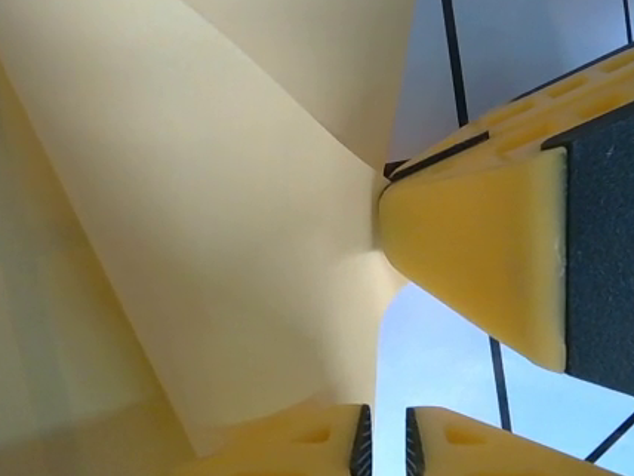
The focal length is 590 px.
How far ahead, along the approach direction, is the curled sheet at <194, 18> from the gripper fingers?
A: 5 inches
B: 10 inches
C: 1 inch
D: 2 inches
C
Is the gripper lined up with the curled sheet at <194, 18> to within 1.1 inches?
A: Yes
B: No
B
